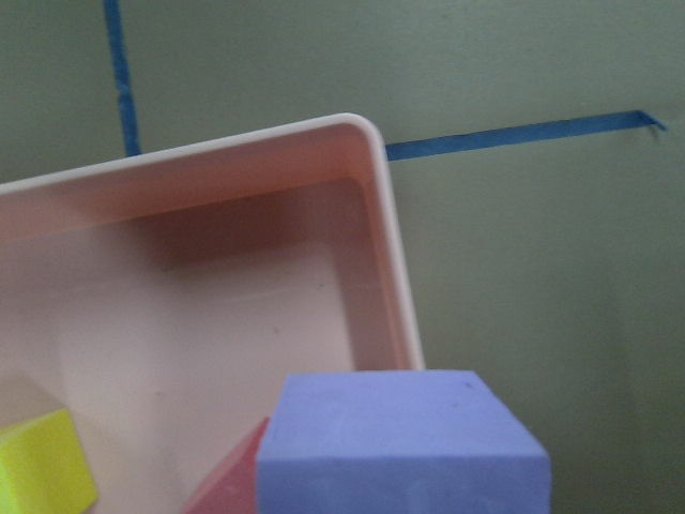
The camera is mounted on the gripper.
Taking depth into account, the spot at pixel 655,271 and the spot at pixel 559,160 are 88 mm apart.
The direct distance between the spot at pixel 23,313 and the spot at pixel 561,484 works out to 356 mm.
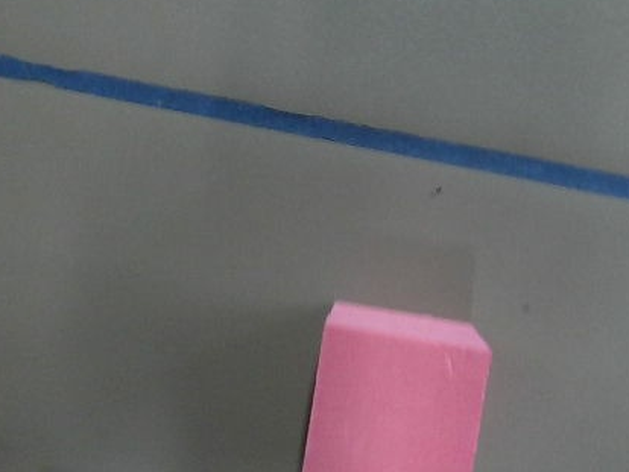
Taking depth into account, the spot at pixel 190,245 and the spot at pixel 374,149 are 94 mm apart.
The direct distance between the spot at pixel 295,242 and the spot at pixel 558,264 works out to 117 mm.
